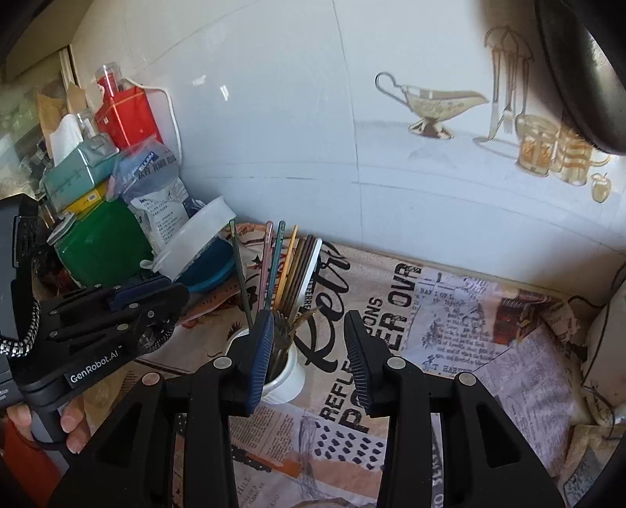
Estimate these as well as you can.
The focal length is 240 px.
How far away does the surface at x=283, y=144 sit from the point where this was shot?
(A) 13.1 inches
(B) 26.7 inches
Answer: A
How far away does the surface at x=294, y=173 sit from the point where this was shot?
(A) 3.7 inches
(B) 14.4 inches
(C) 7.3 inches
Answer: B
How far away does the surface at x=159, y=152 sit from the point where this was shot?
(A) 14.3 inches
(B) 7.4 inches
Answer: A
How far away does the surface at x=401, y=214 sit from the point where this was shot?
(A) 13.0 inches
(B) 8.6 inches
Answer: A
